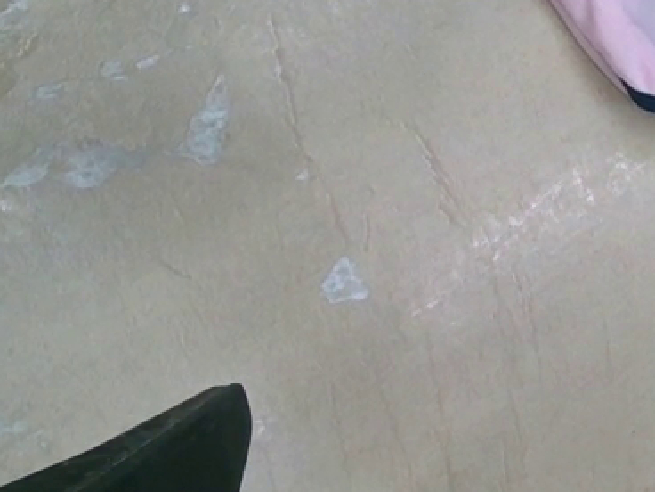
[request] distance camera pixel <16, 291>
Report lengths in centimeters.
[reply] Pixel <16, 291> is at a depth of 27.4cm.
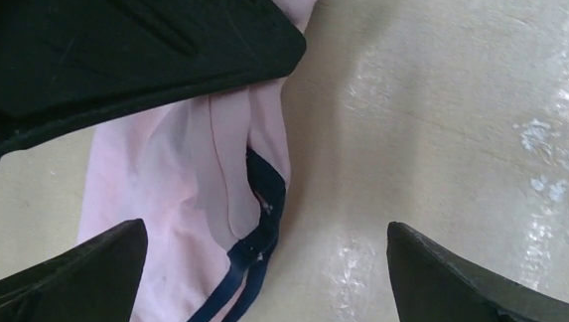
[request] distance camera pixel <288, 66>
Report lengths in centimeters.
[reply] Pixel <288, 66> is at a depth of 12.1cm.
